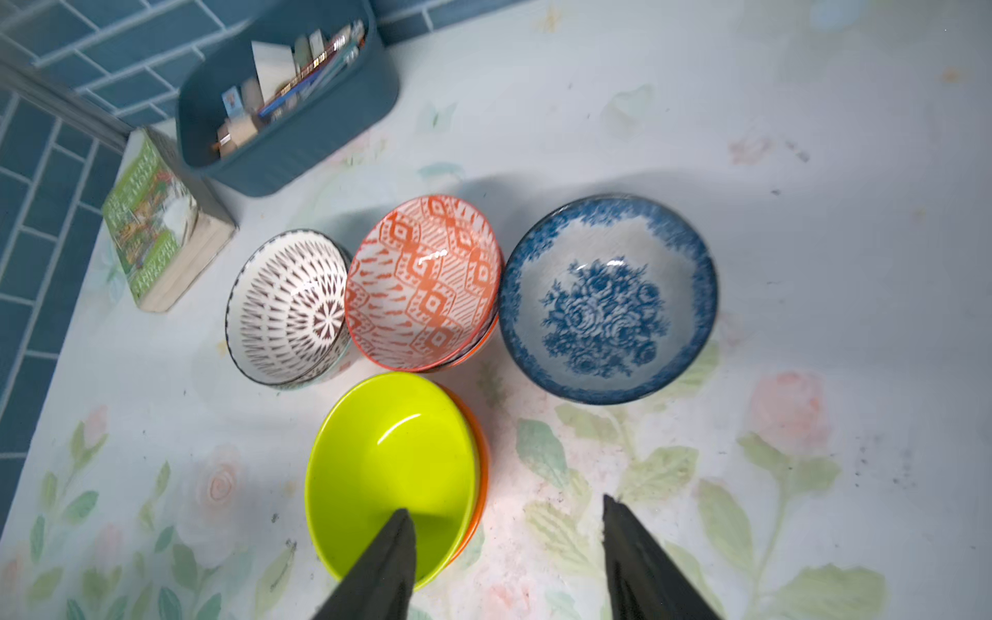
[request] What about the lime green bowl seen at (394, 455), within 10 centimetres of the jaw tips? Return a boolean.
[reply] False
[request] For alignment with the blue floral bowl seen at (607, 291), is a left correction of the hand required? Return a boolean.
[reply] False
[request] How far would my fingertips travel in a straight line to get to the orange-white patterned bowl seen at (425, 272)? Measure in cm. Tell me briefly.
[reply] roughly 22.1 centimetres
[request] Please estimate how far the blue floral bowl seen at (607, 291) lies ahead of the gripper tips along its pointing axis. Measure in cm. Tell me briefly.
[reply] Looks like 16.7 centimetres.
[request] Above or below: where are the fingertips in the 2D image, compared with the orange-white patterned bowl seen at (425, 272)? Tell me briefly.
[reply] In the 2D image, the fingertips are below the orange-white patterned bowl seen at (425, 272).
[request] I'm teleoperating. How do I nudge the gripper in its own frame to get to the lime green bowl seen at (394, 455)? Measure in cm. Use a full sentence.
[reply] Shift 8.0 centimetres to the left, 10.9 centimetres down and 12.5 centimetres forward.
